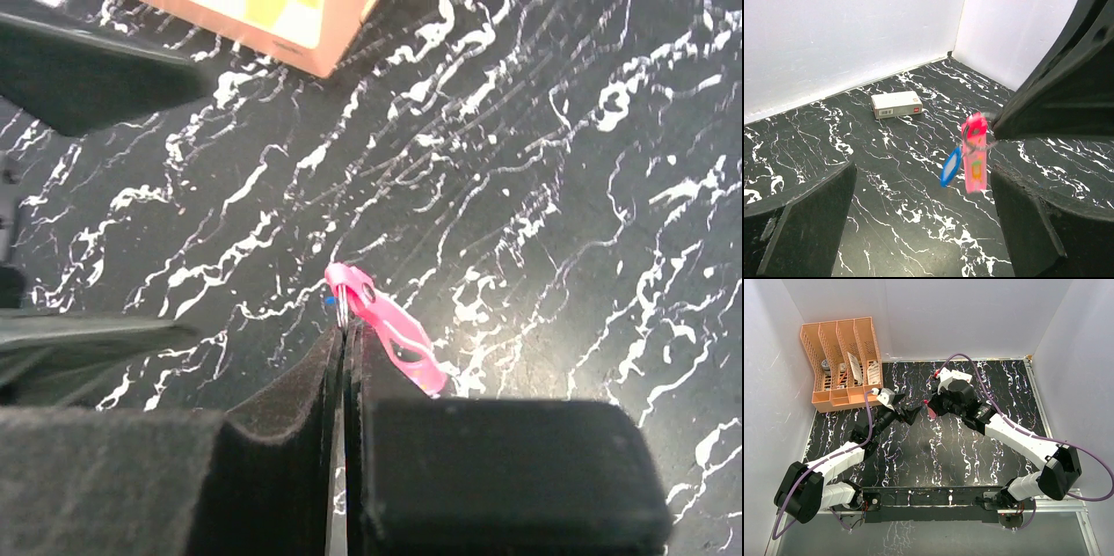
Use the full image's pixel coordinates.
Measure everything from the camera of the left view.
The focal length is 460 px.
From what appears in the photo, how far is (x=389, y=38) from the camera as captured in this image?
1.376 feet

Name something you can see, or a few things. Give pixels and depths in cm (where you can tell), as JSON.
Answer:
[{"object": "pink key", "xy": [392, 334], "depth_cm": 15.7}, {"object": "ring", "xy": [344, 310]}]

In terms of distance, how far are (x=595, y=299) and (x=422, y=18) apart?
0.961 ft

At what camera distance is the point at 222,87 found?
44.5cm

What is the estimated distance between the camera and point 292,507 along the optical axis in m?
0.06

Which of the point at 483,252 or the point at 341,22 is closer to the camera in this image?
the point at 483,252

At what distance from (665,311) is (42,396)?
1.196ft

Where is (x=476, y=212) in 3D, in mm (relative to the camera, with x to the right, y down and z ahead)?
(84, -56, 368)

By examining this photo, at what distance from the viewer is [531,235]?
1.165ft

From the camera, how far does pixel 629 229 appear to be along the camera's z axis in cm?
34.2

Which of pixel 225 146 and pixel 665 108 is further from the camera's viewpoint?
pixel 225 146

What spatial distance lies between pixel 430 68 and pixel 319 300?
0.751ft

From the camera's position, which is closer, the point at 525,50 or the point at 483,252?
the point at 483,252

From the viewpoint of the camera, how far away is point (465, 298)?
0.35 m

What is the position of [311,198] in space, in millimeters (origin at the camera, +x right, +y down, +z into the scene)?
(-53, -73, 399)

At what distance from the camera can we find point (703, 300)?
0.32 m

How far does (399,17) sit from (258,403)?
1.430ft

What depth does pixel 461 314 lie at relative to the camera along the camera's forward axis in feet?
1.16
